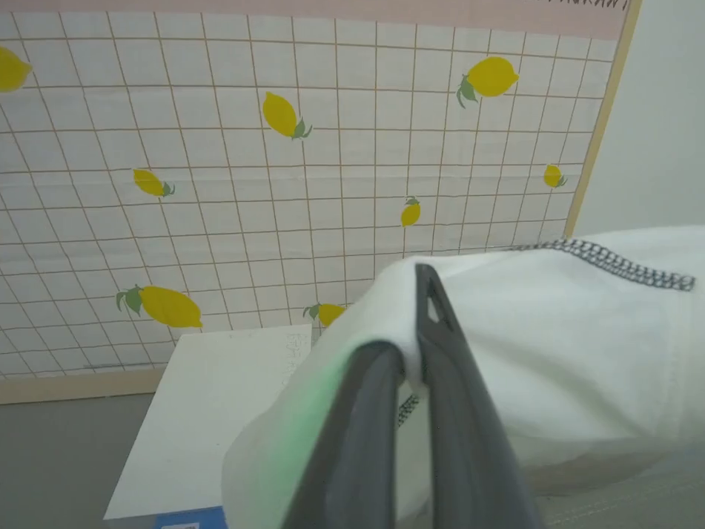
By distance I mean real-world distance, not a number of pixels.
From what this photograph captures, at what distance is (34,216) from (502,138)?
660 mm

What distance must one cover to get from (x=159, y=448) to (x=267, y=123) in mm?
434

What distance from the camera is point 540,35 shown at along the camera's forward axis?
43.4cm

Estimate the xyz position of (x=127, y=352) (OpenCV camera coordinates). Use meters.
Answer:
(-0.386, 0.150, 0.669)

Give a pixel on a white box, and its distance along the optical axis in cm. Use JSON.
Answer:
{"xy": [213, 414], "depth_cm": 52.4}

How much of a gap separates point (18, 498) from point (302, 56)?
75.5 cm

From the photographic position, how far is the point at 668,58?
500mm

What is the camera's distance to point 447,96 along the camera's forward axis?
471 mm

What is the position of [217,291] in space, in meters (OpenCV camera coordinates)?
(-0.216, 0.043, 0.614)

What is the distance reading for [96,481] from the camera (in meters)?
0.590

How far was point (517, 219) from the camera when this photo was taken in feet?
1.906

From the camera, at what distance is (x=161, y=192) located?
0.517m

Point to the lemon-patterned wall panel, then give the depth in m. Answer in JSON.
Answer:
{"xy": [222, 146], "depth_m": 0.489}

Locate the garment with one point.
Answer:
(591,354)

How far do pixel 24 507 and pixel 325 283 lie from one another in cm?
54.3

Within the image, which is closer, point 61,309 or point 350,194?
point 350,194

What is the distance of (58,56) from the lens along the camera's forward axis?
419mm

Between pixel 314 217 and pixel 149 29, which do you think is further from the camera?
pixel 314 217

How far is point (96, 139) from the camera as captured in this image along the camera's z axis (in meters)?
0.472

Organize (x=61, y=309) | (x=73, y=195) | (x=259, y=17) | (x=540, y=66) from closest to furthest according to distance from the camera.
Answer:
(x=259, y=17) < (x=540, y=66) < (x=73, y=195) < (x=61, y=309)
